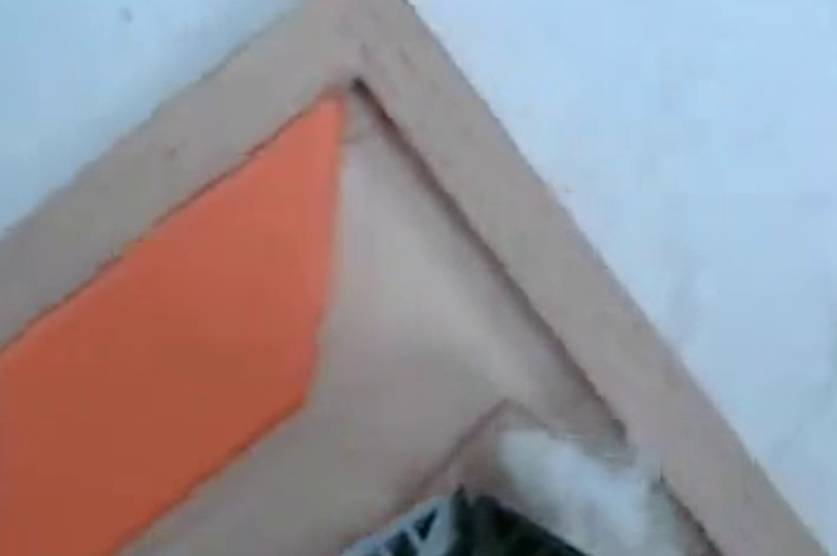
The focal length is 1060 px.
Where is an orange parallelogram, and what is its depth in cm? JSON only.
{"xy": [161, 368], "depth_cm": 12.0}
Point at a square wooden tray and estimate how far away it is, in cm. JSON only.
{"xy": [552, 283], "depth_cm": 12.4}
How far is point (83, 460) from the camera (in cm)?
12.1
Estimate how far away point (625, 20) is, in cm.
12.3
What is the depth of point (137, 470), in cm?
12.1
